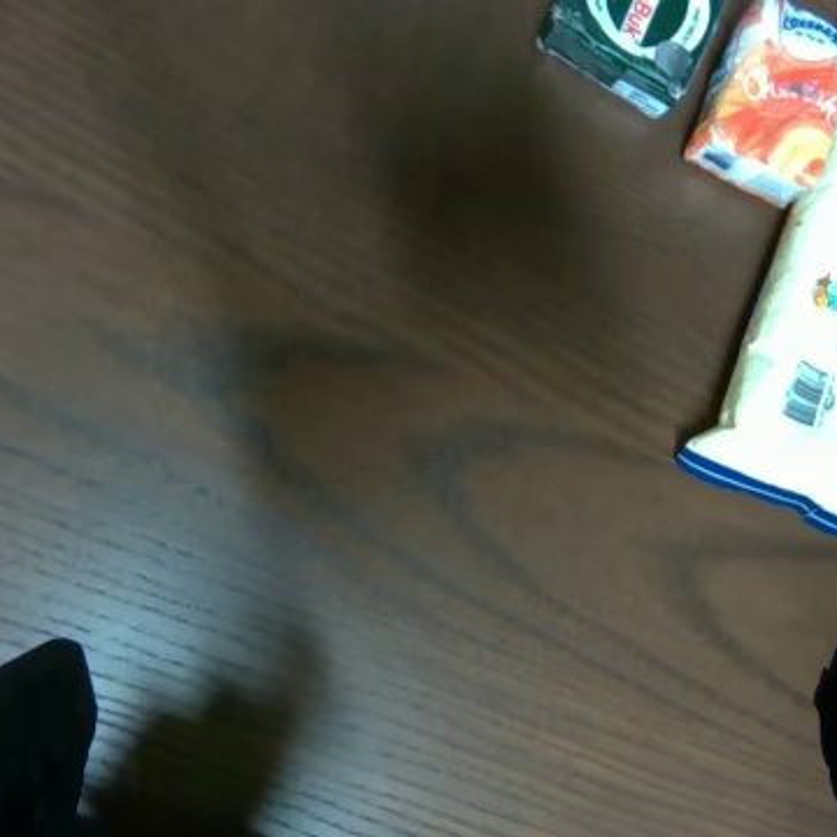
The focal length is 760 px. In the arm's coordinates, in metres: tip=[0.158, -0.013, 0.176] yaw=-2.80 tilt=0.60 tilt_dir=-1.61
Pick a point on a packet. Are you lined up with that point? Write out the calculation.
Packet: pixel (782, 80)
Where the gripper would land if lowered straight down: (318, 558)
Gap right in the image ~ 0.176 m
Gap up in the image ~ 0.190 m
Image right, in the arm's axes = (cos(yaw), sin(yaw)) = (cos(-2.80), sin(-2.80)) = (-0.942, -0.335)
Image up, in the arm's axes = (-sin(yaw), cos(yaw)) = (0.335, -0.942)
Move = gap right * image right + gap up * image up = 0.176 * (-0.942, -0.335) + 0.190 * (0.335, -0.942) = (-0.102, -0.238) m
New position = tip + move = (0.158, -0.013) + (-0.102, -0.238) = (0.056, -0.251) m
Distance to move = sqrt((-0.102)**2 + (-0.238)**2) = 0.259 m
Lined up (within 0.02 m)? 0.259 >= 0.02, so no
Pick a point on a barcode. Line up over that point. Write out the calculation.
Barcode: pixel (807, 394)
Where the gripper would land if lowered straight down: (318, 558)
Gap right in the image ~ 0.186 m
Gap up in the image ~ 0.063 m
Image right, in the arm's axes = (cos(yaw), sin(yaw)) = (cos(-2.80), sin(-2.80)) = (-0.942, -0.335)
Image up, in the arm's axes = (-sin(yaw), cos(yaw)) = (0.335, -0.942)
Move = gap right * image right + gap up * image up = 0.186 * (-0.942, -0.335) + 0.063 * (0.335, -0.942) = (-0.154, -0.122) m
New position = tip + move = (0.158, -0.013) + (-0.154, -0.122) = (0.004, -0.135) m
Distance to move = sqrt((-0.154)**2 + (-0.122)**2) = 0.196 m
Lined up before the move (within 0.02 m)? 0.196 >= 0.02, so no
